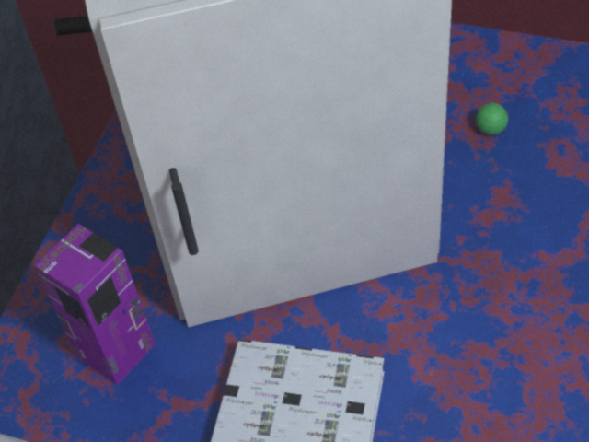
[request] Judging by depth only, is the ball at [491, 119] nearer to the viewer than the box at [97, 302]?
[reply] no
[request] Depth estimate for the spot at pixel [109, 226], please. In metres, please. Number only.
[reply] 1.39
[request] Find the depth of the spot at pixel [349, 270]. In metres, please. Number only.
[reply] 1.27
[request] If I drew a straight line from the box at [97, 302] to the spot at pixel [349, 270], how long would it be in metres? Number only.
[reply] 0.31
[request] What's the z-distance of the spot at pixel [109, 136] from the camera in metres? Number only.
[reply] 1.49
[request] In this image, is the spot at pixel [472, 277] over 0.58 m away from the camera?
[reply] yes
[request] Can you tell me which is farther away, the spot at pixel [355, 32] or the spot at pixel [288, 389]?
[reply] spot at pixel [288, 389]
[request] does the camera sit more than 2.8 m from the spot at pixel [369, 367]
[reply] no
